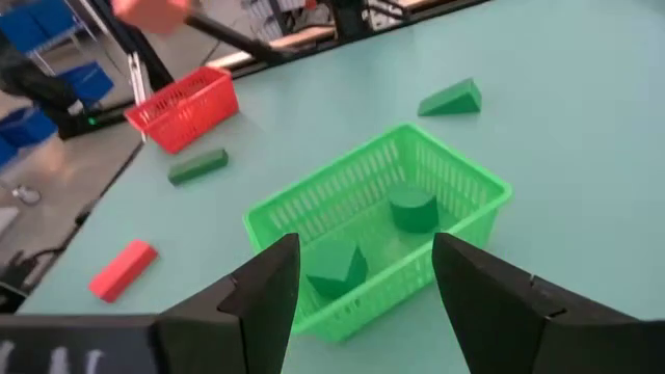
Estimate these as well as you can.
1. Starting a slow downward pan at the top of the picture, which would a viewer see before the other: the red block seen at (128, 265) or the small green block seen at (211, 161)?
The small green block
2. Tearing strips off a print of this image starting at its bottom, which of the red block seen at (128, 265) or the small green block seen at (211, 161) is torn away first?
The red block
